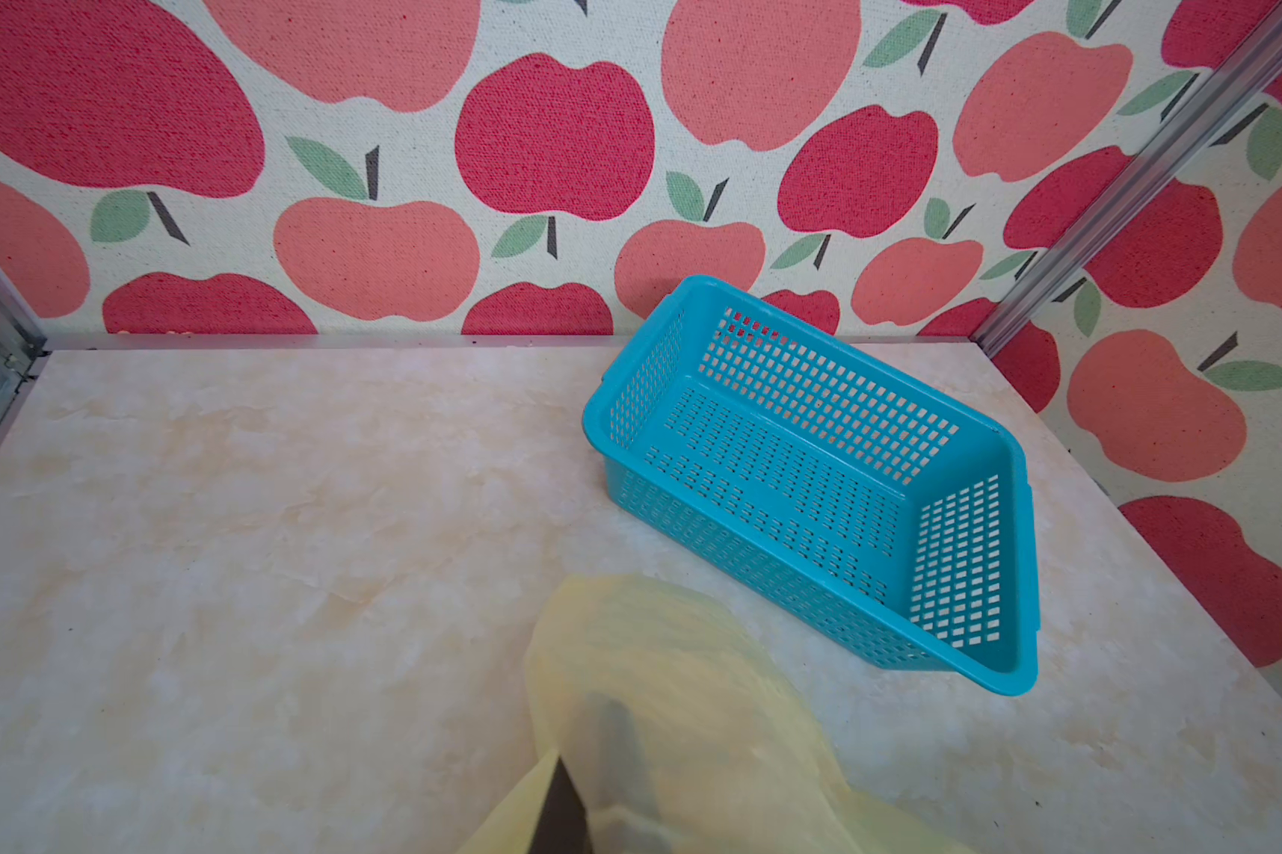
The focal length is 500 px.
Which way along the image's horizontal axis does the fruit located at (93, 88) need to go to meet the teal basket located at (811, 468)? Pick left or right.
A. right
B. left
A.

Quick one: is the fruit located at (93, 88) farther from the lens than the teal basket located at (811, 468), or closer?
A. farther
B. closer
B.

From this view, does the teal basket located at (811, 468) appear narrower than 5.2 in?
A. Yes
B. No
B.

To put the fruit located at (93, 88) at the teal basket located at (811, 468), which way in the frame must it move? Pick up or down.
A. up
B. down
B.

